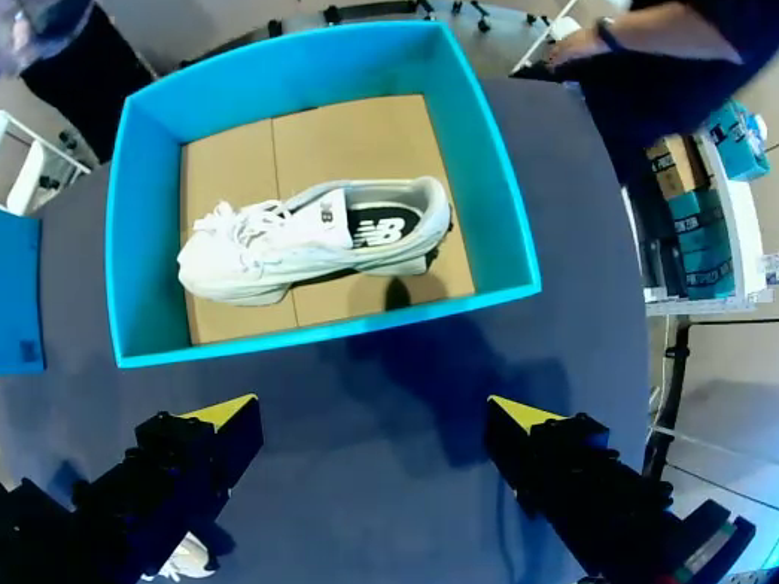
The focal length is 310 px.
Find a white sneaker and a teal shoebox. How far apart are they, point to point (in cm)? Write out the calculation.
White sneaker: at (242, 256), depth ≈ 27.0 cm
Teal shoebox: at (298, 70), depth ≈ 29.0 cm
Offset across the image ≈ 22.3 cm
Depth offset = 29.0 - 27.0 = 2.0 cm
Distance = √(offset across the image² + depth offset²) = √(22.3² + 2.0²) = 22.4 cm
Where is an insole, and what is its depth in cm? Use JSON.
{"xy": [377, 225], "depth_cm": 31.8}
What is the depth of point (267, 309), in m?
0.350
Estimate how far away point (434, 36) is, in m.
0.262
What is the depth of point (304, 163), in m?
0.364
